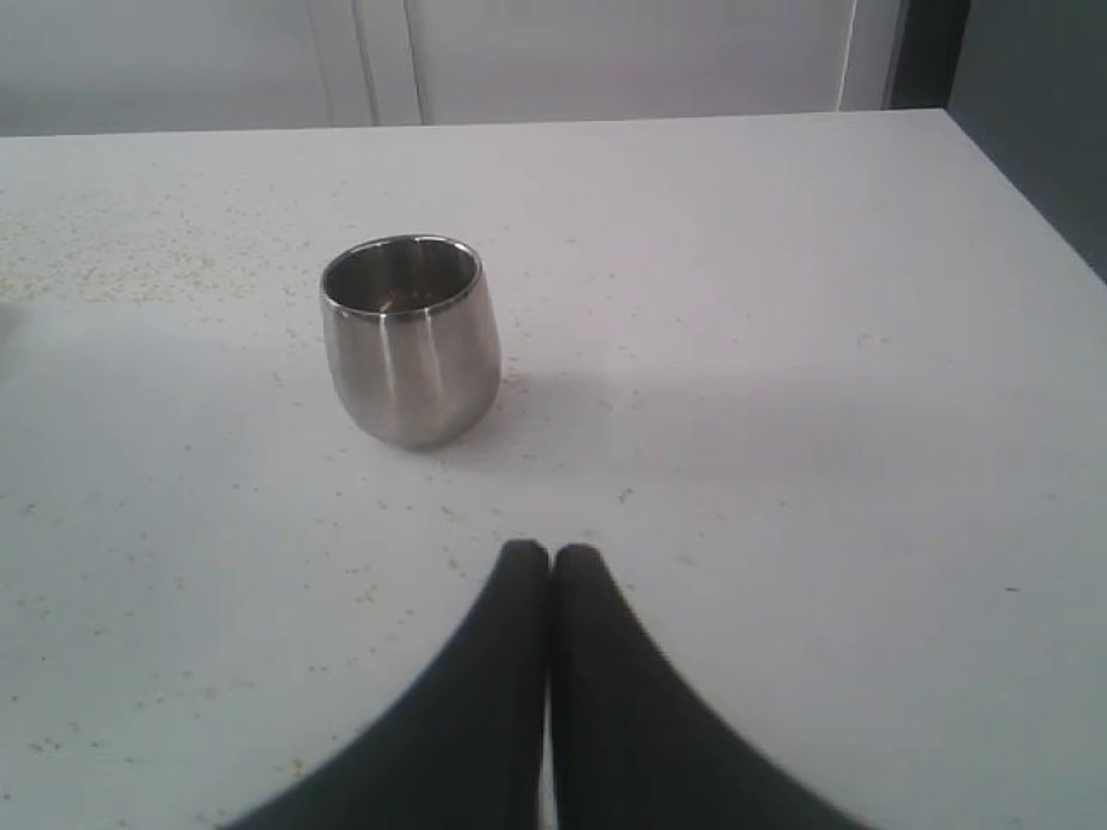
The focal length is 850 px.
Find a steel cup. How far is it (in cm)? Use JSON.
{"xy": [409, 341], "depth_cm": 35.2}
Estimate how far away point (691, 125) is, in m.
0.689
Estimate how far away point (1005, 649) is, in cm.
29.2
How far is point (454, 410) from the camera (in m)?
0.380
